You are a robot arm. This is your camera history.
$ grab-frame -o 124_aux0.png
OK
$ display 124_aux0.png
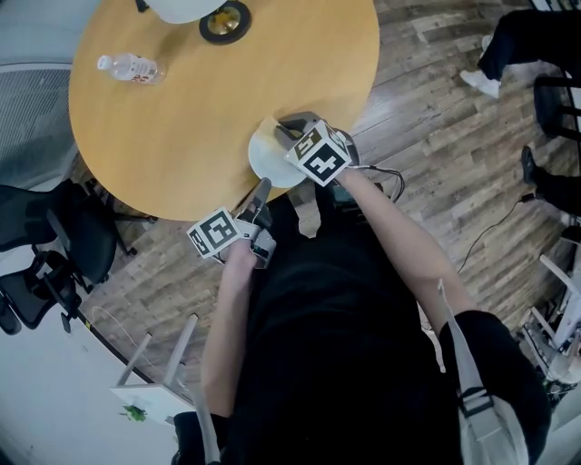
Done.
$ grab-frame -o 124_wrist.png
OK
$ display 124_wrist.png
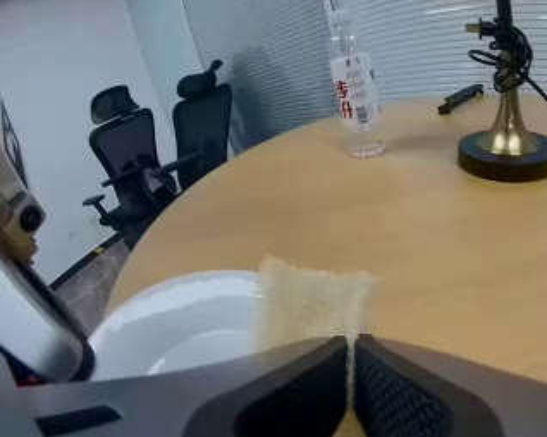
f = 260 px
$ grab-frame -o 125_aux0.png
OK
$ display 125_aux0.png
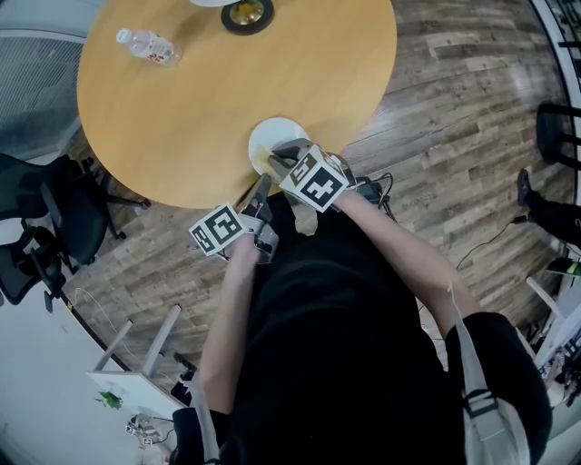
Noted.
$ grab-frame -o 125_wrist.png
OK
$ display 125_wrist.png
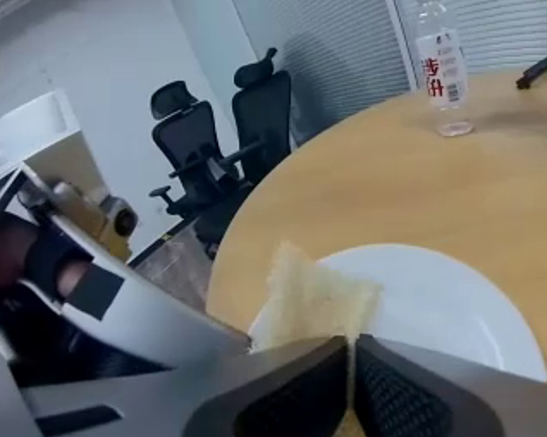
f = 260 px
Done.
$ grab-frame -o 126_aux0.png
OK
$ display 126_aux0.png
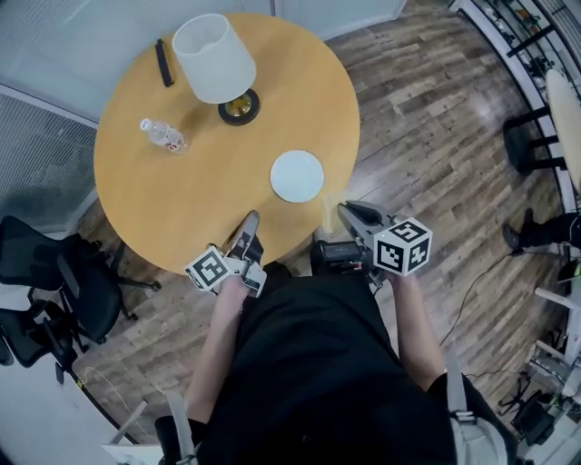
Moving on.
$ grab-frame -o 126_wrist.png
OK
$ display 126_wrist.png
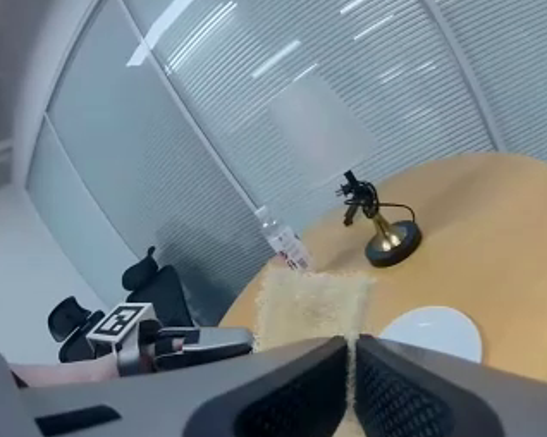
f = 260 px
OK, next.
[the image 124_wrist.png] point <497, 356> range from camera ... 4 inches
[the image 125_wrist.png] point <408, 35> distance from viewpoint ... 30 inches
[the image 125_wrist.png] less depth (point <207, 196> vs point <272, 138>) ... point <272, 138>
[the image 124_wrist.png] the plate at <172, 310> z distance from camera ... 9 inches
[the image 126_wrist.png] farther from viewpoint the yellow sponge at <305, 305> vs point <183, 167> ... point <183, 167>
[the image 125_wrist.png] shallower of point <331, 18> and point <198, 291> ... point <331, 18>
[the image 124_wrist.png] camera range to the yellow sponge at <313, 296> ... 5 inches
